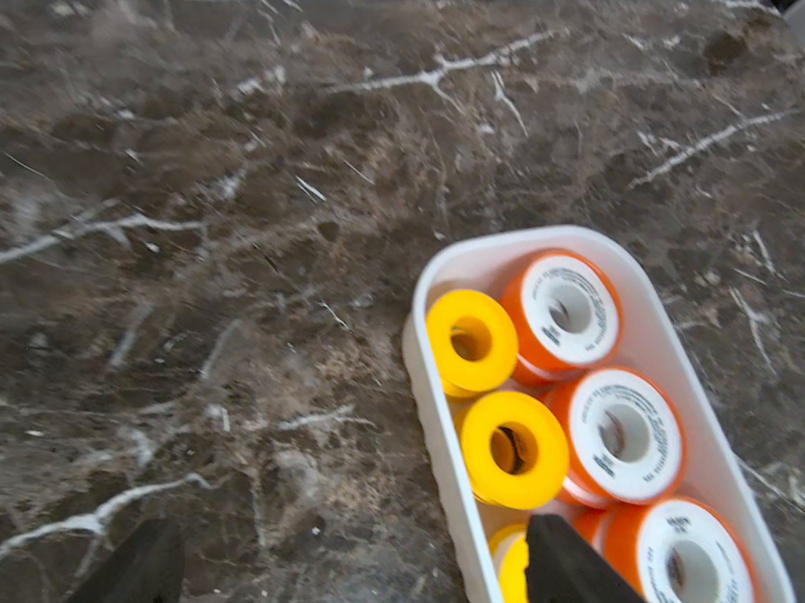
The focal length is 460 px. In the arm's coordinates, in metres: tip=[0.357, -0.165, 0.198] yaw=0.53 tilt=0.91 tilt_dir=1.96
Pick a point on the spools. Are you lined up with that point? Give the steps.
Spools: at (477, 446)
Going straight down, the gripper lands at: (291, 515)
Error right in the picture ≈ 0.099 m
Error up in the picture ≈ 0.032 m
Picture right, in the arm's axes = (cos(yaw), sin(yaw)) = (cos(0.53), sin(0.53)) = (0.863, 0.506)
Picture up, in the arm's axes = (-sin(yaw), cos(yaw)) = (-0.506, 0.863)
Move = error right · picture right + error up · picture up = 0.099 · (0.863, 0.506) + 0.032 · (-0.506, 0.863) = (0.069, 0.078) m
New position = tip + move = (0.357, -0.165) + (0.069, 0.078) = (0.426, -0.087) m
Distance to move = √(0.069² + 0.078²) = 0.104 m
Lined up (within 0.02 m)? 0.104 ≥ 0.02, so no
